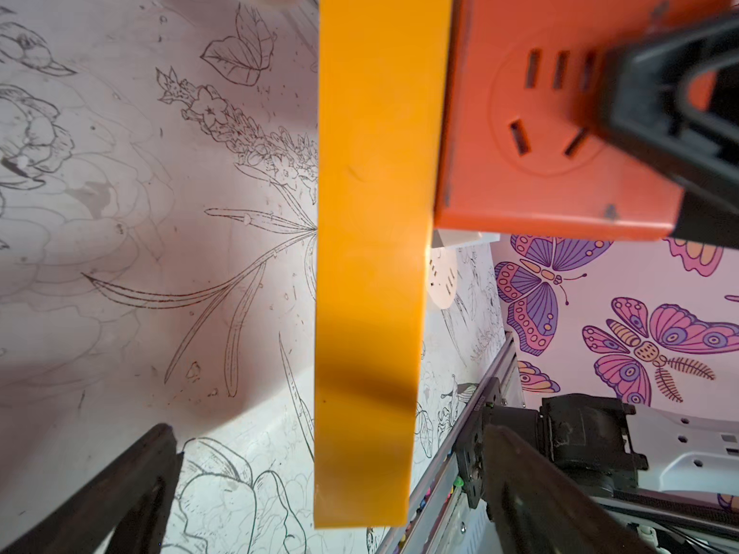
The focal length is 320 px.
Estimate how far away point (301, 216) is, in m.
0.201
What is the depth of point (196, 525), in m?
0.129
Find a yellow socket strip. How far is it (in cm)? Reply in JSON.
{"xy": [385, 24], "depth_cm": 6.6}
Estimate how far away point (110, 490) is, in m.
0.076
